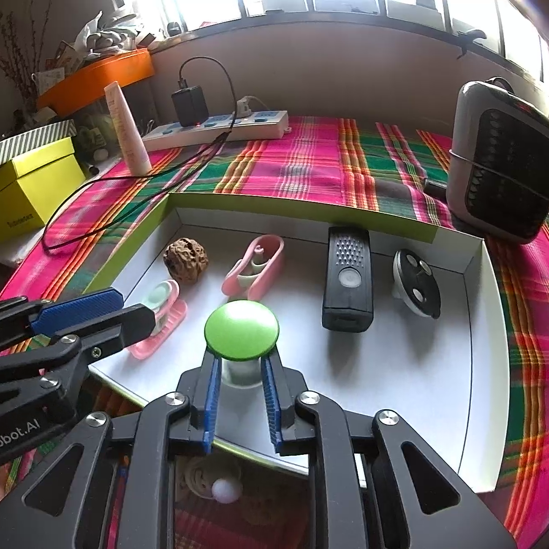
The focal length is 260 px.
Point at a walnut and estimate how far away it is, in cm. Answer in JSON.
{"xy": [185, 258], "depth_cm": 16.2}
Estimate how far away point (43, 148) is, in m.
0.295
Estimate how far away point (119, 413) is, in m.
0.130
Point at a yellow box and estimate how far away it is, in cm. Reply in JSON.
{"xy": [20, 208], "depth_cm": 30.1}
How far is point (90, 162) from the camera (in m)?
0.452
